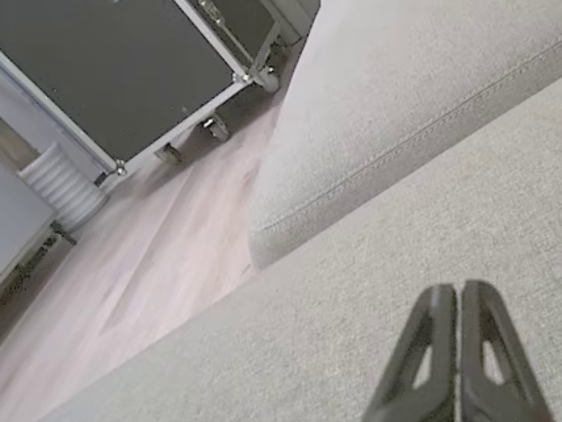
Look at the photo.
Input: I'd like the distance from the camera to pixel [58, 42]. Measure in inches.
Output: 108.0 in
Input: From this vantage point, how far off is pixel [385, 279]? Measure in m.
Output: 0.306 m
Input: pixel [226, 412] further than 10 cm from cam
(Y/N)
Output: Y
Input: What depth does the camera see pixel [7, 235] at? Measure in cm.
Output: 294.1 cm
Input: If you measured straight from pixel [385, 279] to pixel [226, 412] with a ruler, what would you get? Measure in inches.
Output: 3.7 in
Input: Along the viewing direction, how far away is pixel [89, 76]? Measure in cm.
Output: 278.6 cm
